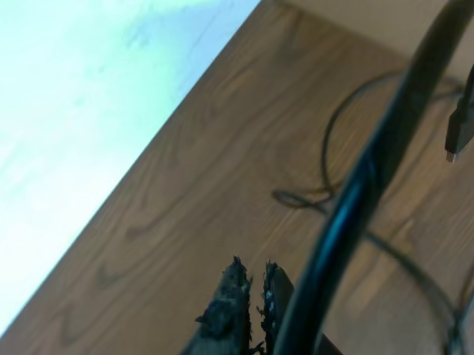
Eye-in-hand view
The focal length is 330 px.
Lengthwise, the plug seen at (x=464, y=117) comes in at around 2.6in.
